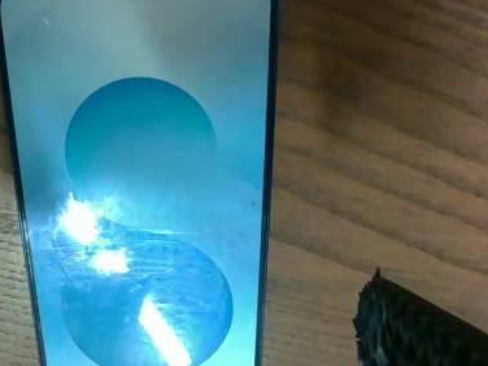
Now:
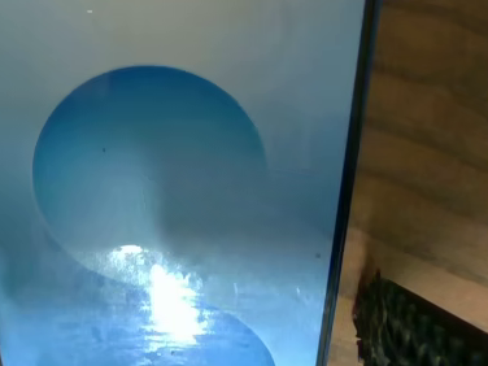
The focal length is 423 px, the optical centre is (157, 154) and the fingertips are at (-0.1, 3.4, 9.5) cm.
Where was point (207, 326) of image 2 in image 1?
[181, 258]
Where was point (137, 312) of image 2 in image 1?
[133, 248]
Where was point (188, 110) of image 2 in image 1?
[165, 107]
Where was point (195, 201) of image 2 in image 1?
[170, 167]
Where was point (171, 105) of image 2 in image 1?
[154, 103]
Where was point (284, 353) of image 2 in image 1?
[236, 278]
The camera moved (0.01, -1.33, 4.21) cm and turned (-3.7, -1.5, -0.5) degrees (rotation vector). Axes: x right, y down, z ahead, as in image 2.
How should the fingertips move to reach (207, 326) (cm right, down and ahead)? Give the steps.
Same point in image 1: (181, 258)
Lens distortion: small
Without the rotation = (181, 258) rotated by (3.7, 1.5, 0.5) degrees = (191, 230)
Shift in y = 230 - 326 = -96 px
Pixels from centre = 230 - 154 = 76 px
Depth = (focal length × move down - pixels from centre × move ahead) / shift = (423 × (-1.33) - 76 × 4.21) / (-96) = (-562.59 - 319.96) / (-96) = -882.55 / (-96) = 9.2 cm
Right of the camera = (x - centre x) × depth / focal length = (207 - 157) × 9.2 / 423 = 1.1 cm
Down from the camera = (y - centre y) × depth / focal length = (326 - 154) × 9.2 / 423 = 3.7 cm
From the fingertips = (right, down, depth) - fingertips = (1.1, 3.7, 9.2) - (-0.1, 3.4, 9.5) = (1.2, 0.3, -0.3) cm
If I closed now, would that point be between the fingertips? yes
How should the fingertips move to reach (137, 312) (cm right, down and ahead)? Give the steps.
Same point in image 1: (133, 248)
Lens distortion: small
Without the rotation = (133, 248) rotated by (3.7, 1.5, 0.5) degrees = (144, 219)
Shift in y = 219 - 312 = -93 px
Pixels from centre = 219 - 154 = 65 px
Depth = (focal length × move down - pixels from centre × move ahead) / shift = (423 × (-1.33) - 65 × 4.21) / (-93) = (-562.59 - 273.65) / (-93) = -836.24 / (-93) = 9.0 cm
Right of the camera = (x - centre x) × depth / focal length = (137 - 157) × 9.0 / 423 = -0.4 cm
Down from the camera = (y - centre y) × depth / focal length = (312 - 154) × 9.0 / 423 = 3.4 cm
From the fingertips = (right, down, depth) - fingertips = (-0.4, 3.4, 9.0) - (-0.1, 3.4, 9.5) = (-0.3, 0.0, -0.5) cm
If I closed now, would that point be between the fingertips? yes
